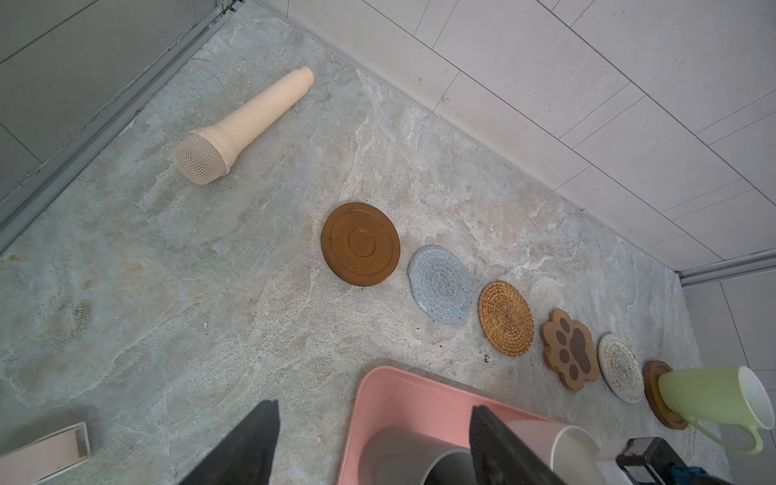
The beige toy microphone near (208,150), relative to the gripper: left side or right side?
left

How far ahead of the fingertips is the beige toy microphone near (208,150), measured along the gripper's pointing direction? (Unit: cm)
about 23.8 centimetres

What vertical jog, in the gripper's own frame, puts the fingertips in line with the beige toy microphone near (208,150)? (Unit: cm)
up 5.0 centimetres

